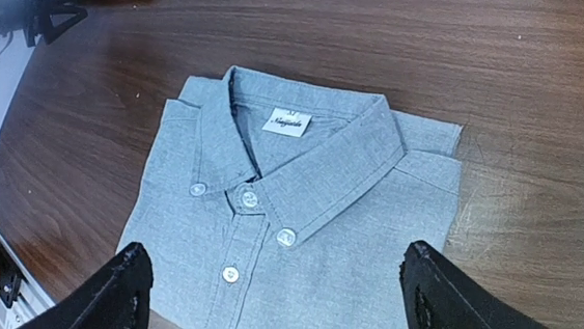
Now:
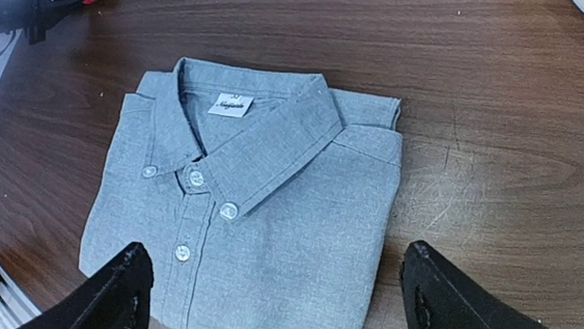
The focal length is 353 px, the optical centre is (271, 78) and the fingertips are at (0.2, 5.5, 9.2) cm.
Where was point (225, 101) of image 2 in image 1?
[281, 117]
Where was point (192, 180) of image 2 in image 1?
[244, 200]
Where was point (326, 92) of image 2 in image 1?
[388, 115]
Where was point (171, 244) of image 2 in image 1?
[218, 264]
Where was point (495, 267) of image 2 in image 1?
[539, 297]
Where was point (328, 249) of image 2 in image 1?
[383, 276]
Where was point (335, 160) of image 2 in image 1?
[396, 187]
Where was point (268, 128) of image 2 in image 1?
[330, 152]
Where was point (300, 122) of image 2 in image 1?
[363, 147]
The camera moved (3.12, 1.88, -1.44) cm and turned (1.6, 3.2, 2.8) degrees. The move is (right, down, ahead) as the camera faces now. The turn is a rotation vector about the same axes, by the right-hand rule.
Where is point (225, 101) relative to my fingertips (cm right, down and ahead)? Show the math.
In image 1: (281, 117)
Lens distortion: small
Without the rotation = (281, 117) rotated by (-1.6, -3.2, -2.8) degrees = (263, 127)
Parallax in x = 263 - 225 = 38 px
Pixels from centre = 263 - 271 = -8 px
Depth = (focal length * move right - pixels from centre * move ahead) / parallax = (353 * 3.12 - (-8) * (-1.44)) / 38 = (1101.36 - 11.52) / 38 = 1089.84 / 38 = 28.7 cm
Right of the camera = (x - centre x) * depth / focal length = (225 - 271) * 28.7 / 353 = -3.7 cm
Down from the camera = (y - centre y) * depth / focal length = (101 - 78) * 28.7 / 353 = 1.9 cm
From the fingertips = (right, down, depth) - fingertips = (-3.7, 1.9, 28.7) - (0.2, 5.5, 9.2) = (-3.9, -3.6, 19.5) cm
Between the fingers? no
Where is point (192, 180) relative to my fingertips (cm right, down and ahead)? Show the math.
In image 1: (244, 200)
Lens distortion: too large to triangulate
Depth by eye ≈ 25.1 cm
Right of the camera ≈ -5.9 cm
Down from the camera ≈ 7.5 cm
From the fingertips = (right, down, depth) - fingertips = (-5.9, 7.5, 25.1) - (0.2, 5.5, 9.2) = (-6.1, 2.0, 15.9) cm
Between the fingers? no
